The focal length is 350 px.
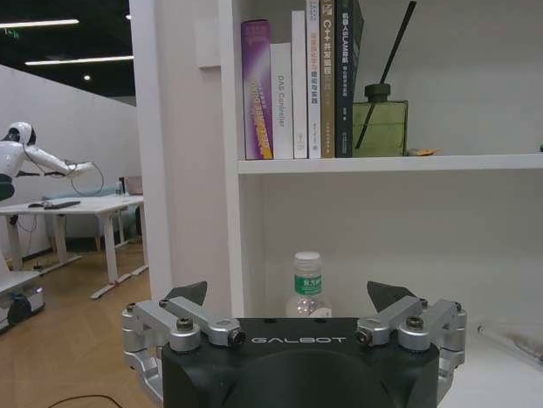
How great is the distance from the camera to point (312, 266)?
49.8cm

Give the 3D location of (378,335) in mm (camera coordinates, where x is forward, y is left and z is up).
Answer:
(143, -45, -55)

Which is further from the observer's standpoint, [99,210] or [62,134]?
[62,134]

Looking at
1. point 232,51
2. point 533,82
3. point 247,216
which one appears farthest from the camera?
point 533,82

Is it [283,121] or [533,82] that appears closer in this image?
[283,121]

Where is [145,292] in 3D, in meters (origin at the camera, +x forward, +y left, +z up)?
(2.877, 1.066, -0.745)

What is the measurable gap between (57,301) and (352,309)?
9.227ft

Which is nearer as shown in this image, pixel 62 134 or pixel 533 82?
pixel 533 82

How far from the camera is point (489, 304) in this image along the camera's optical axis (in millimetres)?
695

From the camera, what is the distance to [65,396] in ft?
5.32

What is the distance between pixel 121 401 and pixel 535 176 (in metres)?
1.80

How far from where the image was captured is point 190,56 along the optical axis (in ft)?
2.30

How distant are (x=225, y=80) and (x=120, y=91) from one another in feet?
21.05

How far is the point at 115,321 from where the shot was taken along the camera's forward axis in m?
2.33

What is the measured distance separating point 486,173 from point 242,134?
0.48 meters

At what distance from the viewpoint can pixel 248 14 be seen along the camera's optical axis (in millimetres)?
562

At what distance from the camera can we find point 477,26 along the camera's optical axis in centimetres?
63.2

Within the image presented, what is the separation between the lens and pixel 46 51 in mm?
5721

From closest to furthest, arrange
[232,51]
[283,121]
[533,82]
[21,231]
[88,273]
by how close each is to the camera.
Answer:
1. [232,51]
2. [283,121]
3. [533,82]
4. [88,273]
5. [21,231]

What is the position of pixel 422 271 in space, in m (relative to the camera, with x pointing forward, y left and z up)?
(0.701, -0.310, -0.138)

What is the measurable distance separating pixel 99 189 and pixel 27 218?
819 millimetres

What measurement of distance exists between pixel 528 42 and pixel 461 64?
0.386 feet

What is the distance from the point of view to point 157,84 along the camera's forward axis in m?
0.71
